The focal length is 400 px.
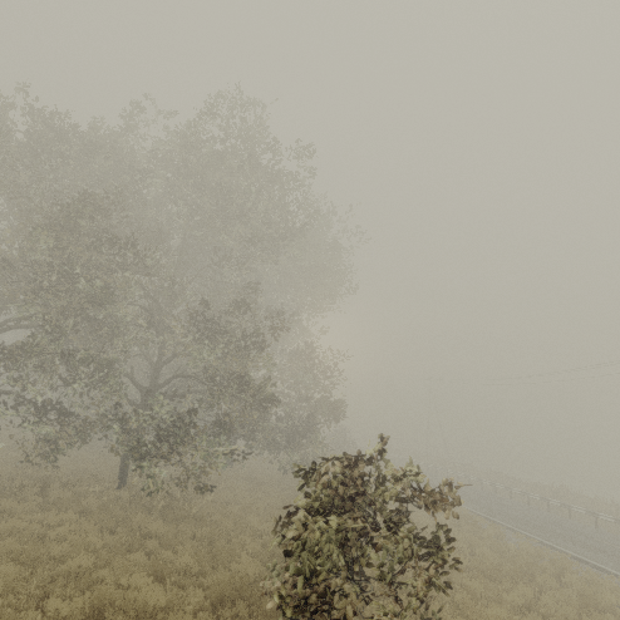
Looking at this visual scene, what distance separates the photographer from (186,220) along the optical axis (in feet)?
55.4

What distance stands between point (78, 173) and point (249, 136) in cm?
704

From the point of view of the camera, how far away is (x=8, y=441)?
74.7ft

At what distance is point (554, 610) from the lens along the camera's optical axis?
10.9m

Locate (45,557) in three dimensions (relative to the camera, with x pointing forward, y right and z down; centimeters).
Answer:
(961, -600, 555)

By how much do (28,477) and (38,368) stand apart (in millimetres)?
4919

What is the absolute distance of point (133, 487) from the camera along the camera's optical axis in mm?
16442

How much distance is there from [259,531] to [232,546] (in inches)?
102

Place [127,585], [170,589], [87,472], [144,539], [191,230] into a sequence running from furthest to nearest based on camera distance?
1. [87,472]
2. [191,230]
3. [144,539]
4. [170,589]
5. [127,585]

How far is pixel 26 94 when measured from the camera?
14640 millimetres

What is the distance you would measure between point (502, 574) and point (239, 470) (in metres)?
16.6

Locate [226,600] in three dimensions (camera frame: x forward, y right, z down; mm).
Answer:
(8525, -1672, 5730)

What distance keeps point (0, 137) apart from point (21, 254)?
3.72 metres

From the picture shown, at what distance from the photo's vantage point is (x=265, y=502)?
18.3 meters

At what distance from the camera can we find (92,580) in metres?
8.51

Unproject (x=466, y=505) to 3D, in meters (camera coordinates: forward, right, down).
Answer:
(26.02, 9.68, 11.92)

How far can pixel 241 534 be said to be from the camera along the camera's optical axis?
43.5 ft

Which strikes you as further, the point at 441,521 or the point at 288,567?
the point at 441,521

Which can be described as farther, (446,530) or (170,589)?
(170,589)

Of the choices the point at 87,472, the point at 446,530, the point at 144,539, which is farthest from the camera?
the point at 87,472

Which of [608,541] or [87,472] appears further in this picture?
[608,541]

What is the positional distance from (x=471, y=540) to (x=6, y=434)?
28016mm
